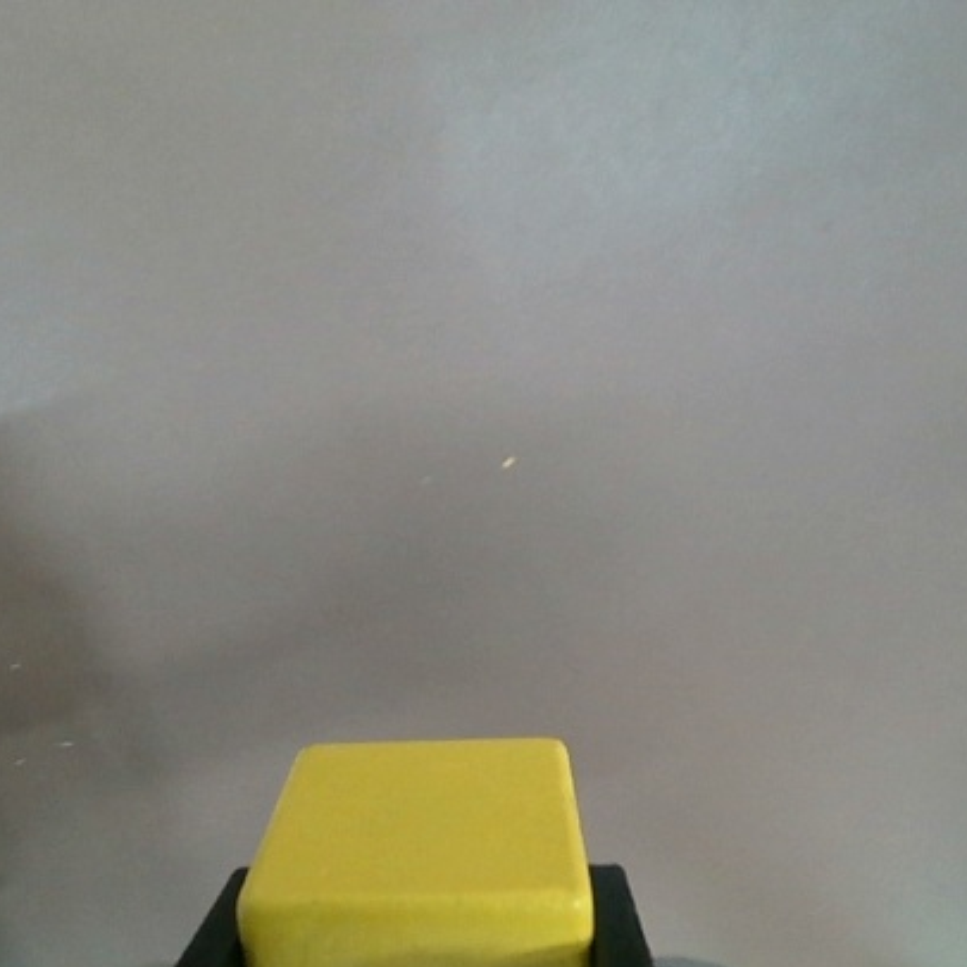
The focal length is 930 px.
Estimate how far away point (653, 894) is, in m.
0.581
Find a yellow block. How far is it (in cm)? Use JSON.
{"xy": [418, 906], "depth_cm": 12.4}
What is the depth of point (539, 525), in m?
0.508
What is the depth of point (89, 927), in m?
0.590
